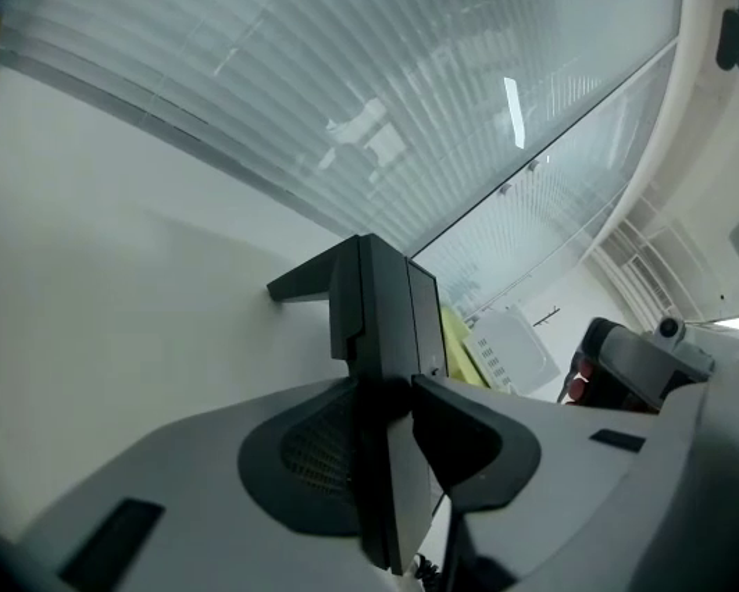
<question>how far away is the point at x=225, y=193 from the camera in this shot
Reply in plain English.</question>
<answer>The point at x=225, y=193 sits 18.8 centimetres from the camera.</answer>
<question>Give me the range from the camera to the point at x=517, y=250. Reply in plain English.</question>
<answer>From where the picture was taken, the point at x=517, y=250 is about 76.0 centimetres away.</answer>
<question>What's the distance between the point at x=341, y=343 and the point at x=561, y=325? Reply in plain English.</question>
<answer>The Euclidean distance from the point at x=341, y=343 to the point at x=561, y=325 measures 351.3 centimetres.</answer>
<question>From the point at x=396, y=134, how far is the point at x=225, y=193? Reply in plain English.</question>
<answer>The point at x=225, y=193 lies at a distance from the point at x=396, y=134 of about 24.7 centimetres.</answer>
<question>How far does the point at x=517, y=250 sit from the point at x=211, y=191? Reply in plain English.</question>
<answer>In the real scene, the point at x=211, y=191 and the point at x=517, y=250 are separated by 99.2 centimetres, point to point.</answer>
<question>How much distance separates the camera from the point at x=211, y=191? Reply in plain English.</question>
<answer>Measured from the camera, the point at x=211, y=191 is 17.2 centimetres away.</answer>
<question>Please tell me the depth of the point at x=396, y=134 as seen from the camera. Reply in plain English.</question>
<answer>The camera is separated from the point at x=396, y=134 by 25.7 centimetres.</answer>
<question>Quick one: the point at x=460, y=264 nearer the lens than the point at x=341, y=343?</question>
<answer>no</answer>
